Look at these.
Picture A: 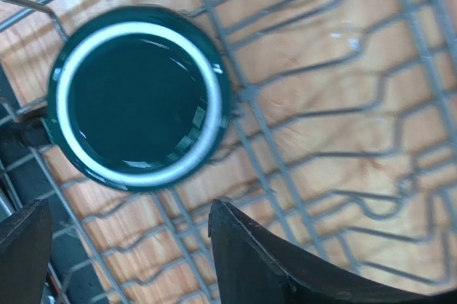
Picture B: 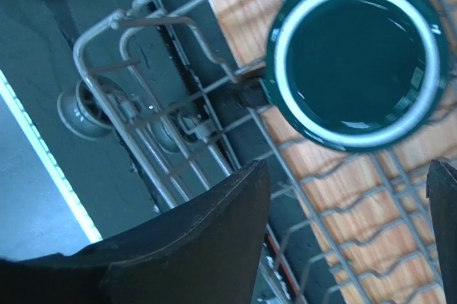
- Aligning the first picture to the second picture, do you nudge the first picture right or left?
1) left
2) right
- 2
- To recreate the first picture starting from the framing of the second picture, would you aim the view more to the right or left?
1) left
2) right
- 2
